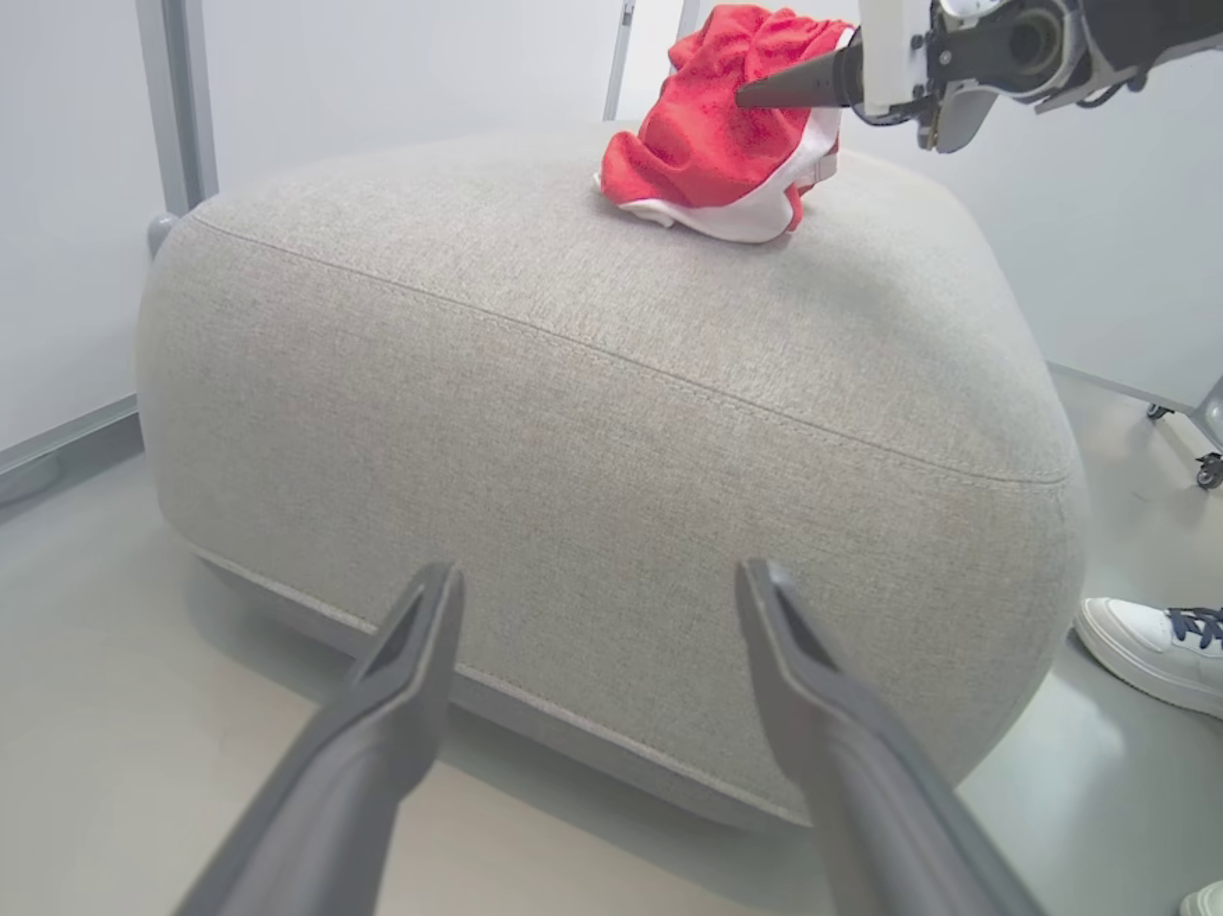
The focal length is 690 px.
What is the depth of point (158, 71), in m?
0.57
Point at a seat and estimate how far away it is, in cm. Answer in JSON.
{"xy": [611, 405], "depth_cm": 30.7}
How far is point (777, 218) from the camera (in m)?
0.37
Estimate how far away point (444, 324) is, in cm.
32.5
